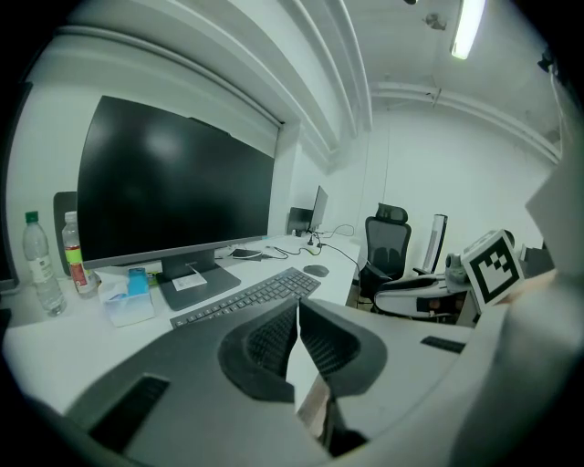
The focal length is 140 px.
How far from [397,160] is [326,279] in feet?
7.08

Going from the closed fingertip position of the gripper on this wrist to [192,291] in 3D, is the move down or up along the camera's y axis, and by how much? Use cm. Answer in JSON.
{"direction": "down", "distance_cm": 10.1}

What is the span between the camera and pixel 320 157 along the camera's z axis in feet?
5.25

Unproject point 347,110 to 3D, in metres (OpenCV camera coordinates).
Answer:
(0.495, -1.176, 1.026)

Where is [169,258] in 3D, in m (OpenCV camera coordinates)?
(-0.348, 0.072, 0.298)

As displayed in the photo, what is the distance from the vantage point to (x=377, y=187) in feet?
5.79

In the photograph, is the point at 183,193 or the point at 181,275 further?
the point at 181,275

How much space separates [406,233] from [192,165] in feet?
5.36

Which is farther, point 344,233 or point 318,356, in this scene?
point 344,233

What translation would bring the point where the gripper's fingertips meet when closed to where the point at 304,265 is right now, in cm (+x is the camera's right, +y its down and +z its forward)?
(3.2, 10.1, 51.4)

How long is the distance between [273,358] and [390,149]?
2.51m

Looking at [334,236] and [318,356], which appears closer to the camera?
[318,356]

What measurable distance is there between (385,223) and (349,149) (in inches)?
52.68

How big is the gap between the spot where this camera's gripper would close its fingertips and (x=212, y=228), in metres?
0.33

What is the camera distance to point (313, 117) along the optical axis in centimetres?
118.0

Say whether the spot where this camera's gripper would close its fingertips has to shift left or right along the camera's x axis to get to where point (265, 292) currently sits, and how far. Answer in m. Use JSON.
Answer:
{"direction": "left", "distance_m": 0.091}

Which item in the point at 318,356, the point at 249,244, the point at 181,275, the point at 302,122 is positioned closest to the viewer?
the point at 318,356

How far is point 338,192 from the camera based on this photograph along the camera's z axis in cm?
194.3

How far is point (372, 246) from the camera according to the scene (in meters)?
1.20

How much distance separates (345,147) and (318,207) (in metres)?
1.36

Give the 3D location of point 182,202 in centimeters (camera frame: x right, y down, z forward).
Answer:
(-25.7, -6.7, 25.9)

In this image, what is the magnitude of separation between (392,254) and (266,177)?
133.6cm

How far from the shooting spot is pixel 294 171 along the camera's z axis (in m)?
1.12

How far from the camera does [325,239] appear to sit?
130.9 centimetres

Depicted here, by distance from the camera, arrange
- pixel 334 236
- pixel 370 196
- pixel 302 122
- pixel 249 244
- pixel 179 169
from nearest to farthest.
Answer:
pixel 179 169 < pixel 249 244 < pixel 302 122 < pixel 334 236 < pixel 370 196

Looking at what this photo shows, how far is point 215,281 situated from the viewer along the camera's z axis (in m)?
0.37

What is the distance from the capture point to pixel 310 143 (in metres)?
1.29
